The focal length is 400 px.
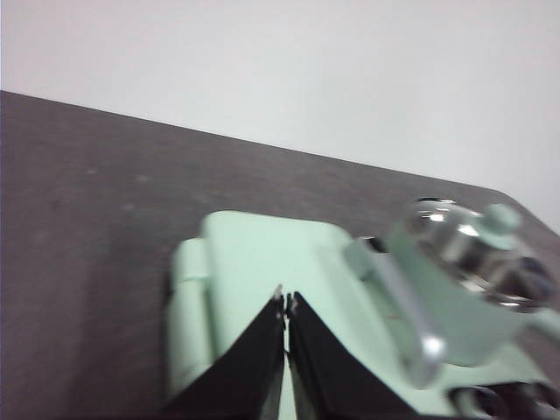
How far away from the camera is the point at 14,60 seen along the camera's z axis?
22.88 inches

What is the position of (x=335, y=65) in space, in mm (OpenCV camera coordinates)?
(90, -268, 735)

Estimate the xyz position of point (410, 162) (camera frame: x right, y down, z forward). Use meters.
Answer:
(0.294, -0.114, 0.942)

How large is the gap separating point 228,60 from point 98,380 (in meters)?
0.532

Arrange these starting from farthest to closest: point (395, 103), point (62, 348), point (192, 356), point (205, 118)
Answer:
point (395, 103) → point (205, 118) → point (62, 348) → point (192, 356)

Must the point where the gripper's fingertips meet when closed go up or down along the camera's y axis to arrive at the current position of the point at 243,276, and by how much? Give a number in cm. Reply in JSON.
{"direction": "down", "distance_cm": 2.5}

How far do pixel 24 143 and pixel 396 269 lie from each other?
1.601 feet

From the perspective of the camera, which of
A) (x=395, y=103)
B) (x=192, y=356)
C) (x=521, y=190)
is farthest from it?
(x=521, y=190)

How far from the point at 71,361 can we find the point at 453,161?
3.006 feet

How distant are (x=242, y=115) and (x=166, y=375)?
0.517m

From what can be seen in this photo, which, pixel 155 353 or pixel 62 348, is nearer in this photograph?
pixel 62 348

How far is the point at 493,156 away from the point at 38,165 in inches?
38.22

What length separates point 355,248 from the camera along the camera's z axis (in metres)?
0.378

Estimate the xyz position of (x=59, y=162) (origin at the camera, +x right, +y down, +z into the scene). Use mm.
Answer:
(-290, -62, 512)

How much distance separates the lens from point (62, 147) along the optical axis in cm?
54.0

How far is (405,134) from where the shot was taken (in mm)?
885

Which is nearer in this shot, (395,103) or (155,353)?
(155,353)

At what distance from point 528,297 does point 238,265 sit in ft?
0.840

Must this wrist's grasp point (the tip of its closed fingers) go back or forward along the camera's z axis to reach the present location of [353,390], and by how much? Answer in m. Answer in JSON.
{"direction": "back", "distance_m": 0.051}

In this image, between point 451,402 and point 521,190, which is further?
point 521,190

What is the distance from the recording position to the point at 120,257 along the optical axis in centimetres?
41.6

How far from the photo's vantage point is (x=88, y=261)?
39.8 cm

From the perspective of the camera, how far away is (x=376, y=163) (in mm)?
912

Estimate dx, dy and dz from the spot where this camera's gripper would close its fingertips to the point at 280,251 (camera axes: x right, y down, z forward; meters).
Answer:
(-0.007, 0.009, 0.249)

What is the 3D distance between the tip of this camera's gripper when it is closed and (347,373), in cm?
4.7

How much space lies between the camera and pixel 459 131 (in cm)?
92.5

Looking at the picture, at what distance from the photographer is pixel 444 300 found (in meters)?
0.353
